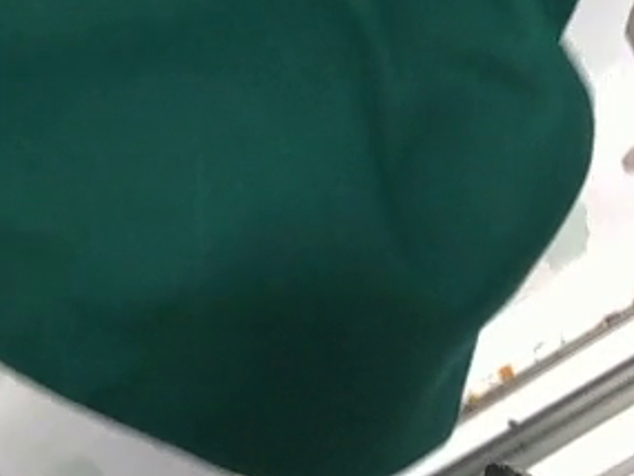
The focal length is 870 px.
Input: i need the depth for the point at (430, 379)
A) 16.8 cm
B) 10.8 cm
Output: A
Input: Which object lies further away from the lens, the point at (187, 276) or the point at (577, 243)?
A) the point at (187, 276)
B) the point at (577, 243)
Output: B
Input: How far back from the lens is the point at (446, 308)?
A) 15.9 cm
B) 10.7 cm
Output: A
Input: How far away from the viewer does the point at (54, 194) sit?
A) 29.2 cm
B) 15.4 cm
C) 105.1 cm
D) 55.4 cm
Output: B
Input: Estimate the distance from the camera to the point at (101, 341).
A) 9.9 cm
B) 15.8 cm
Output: B
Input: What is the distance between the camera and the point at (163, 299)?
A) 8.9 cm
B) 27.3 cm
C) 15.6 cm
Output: C
